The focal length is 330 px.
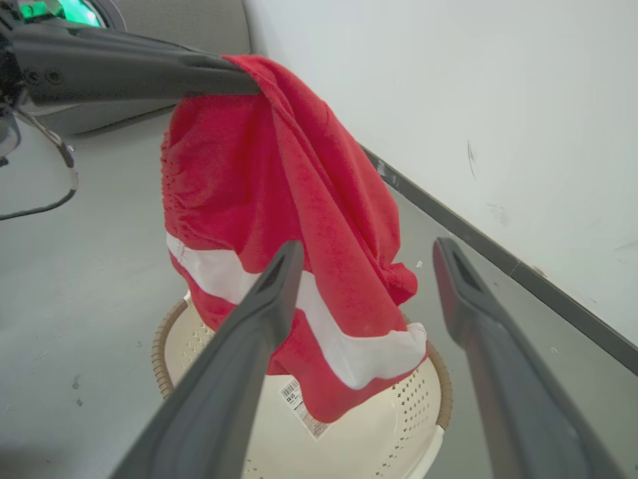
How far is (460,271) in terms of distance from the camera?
83mm

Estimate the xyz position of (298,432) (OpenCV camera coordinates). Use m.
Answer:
(-0.025, 0.245, 0.421)

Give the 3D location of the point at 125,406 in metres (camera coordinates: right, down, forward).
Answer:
(-0.263, 0.228, 0.466)

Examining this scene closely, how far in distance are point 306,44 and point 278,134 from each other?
2.427 feet

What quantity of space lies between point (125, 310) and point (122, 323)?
0.081ft

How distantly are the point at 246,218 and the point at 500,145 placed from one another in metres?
0.431

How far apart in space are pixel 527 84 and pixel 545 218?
0.183 metres

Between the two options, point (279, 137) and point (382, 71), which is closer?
point (279, 137)

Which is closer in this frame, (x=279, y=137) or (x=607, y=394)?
(x=279, y=137)

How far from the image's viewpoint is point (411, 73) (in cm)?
53.2

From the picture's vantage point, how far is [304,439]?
41.5 cm

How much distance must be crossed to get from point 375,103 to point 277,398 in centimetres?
54.6

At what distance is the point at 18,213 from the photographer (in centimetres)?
74.4

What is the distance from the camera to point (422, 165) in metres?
0.602

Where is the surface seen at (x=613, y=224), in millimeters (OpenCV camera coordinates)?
(359, -18, 363)

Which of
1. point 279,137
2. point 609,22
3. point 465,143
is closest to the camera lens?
point 279,137

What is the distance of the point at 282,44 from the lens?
0.831 m

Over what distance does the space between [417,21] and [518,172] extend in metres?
0.274

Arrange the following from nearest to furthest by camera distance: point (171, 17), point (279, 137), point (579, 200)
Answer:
point (279, 137) → point (579, 200) → point (171, 17)

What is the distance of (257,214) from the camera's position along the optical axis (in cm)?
15.7

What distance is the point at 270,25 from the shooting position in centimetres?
83.7

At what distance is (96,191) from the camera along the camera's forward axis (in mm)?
799

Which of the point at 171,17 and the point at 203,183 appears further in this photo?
the point at 171,17
